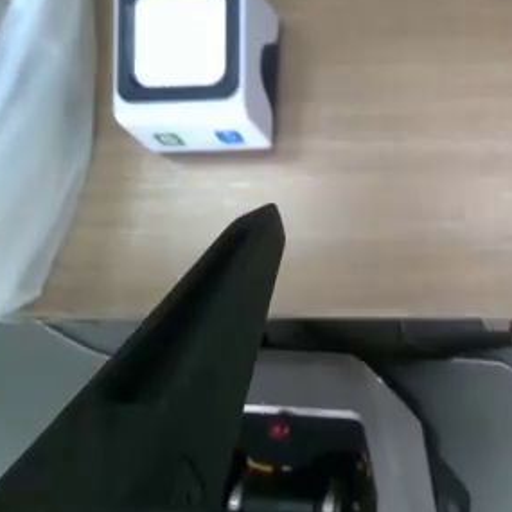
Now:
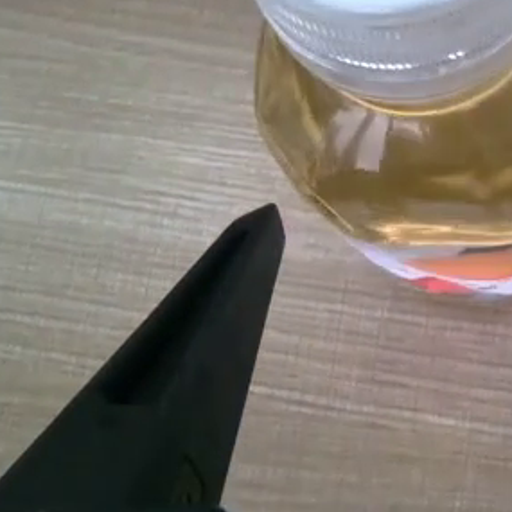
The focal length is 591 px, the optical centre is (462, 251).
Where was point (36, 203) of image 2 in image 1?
[410, 148]
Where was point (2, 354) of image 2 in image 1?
[417, 233]
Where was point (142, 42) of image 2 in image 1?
[445, 45]
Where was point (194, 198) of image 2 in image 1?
[506, 130]
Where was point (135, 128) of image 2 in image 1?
[457, 96]
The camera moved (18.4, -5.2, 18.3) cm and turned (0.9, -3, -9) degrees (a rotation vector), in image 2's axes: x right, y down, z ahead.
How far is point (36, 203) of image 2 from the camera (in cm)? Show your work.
Same point in image 1: (410, 148)
Lens distortion: small
Corrected for the turn = (410, 148) rotated by (-0.9, 3, 9) degrees = (457, 153)
Disparity in x = 457 - 36 = 421 px
Pixels from centre = 457 - 462 = -5 px
Depth = (focal length * move right - pixels from centre * move ahead) / disparity = (591 * 18.4 - (-5) * 18.3) / 421 = (10874.4 - (-91.5)) / 421 = 10965.9 / 421 = 26.0 cm
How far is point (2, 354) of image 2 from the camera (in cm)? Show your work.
Same point in image 1: (417, 233)
Lens distortion: small
Corrected for the turn = (417, 233) rotated by (-0.9, 3, 9) degrees = (451, 238)
Disparity in x = 451 - 2 = 449 px
Pixels from centre = 451 - 462 = -11 px
Depth = (focal length * move right - pixels from centre * move ahead) / disparity = (591 * 18.4 - (-11) * 18.3) / 449 = (10874.4 - (-201.3)) / 449 = 11075.7 / 449 = 24.7 cm
